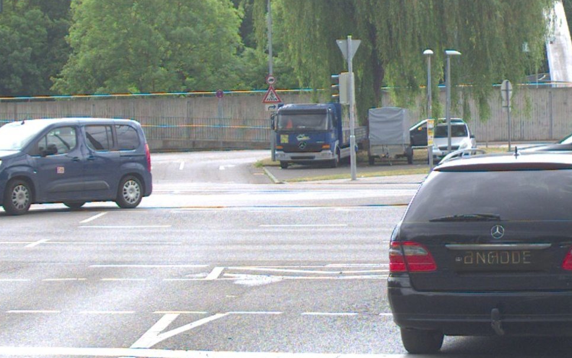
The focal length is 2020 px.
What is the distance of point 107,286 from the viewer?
22219 millimetres

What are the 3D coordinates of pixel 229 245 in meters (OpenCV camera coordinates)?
(-0.79, 0.93, 28.44)

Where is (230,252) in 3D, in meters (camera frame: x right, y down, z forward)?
(-0.74, 0.98, 27.12)

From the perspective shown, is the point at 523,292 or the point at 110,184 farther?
the point at 110,184

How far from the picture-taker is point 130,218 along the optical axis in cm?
3531

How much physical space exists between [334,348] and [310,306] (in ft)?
12.1

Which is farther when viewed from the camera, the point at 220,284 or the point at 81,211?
the point at 81,211

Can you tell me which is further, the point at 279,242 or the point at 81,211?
the point at 81,211

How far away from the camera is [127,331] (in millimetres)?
16957

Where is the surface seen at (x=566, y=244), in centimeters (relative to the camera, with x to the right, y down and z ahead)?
(186, 43, 1338)

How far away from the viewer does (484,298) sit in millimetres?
13543

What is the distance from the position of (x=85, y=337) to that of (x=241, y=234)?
14334mm

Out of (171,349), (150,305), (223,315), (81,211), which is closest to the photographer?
(171,349)

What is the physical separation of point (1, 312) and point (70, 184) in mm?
18894

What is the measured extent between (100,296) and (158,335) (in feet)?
13.5

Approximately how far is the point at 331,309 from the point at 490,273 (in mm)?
5295

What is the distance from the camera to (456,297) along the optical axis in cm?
1359

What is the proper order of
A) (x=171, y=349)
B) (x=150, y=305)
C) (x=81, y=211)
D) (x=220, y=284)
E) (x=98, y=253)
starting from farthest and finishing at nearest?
(x=81, y=211) → (x=98, y=253) → (x=220, y=284) → (x=150, y=305) → (x=171, y=349)

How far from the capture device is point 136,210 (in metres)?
37.6

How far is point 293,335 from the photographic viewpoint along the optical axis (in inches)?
648

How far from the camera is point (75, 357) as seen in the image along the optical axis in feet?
48.9

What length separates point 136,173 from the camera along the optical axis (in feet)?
128

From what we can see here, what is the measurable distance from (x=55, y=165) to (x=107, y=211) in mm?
1294
